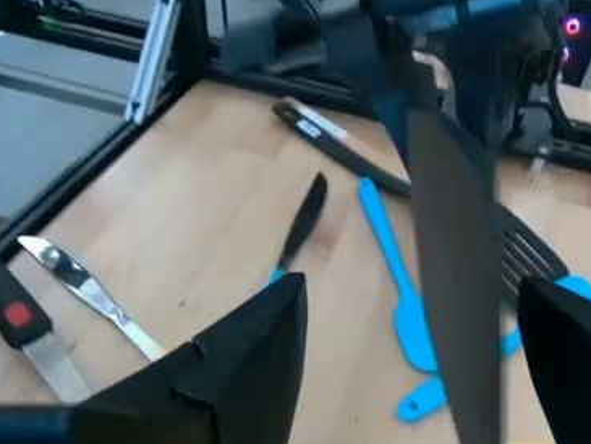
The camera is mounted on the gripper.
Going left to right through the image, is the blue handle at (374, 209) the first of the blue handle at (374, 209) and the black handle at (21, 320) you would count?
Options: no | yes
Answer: no
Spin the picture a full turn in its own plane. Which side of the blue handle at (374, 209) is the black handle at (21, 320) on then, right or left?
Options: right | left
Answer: left
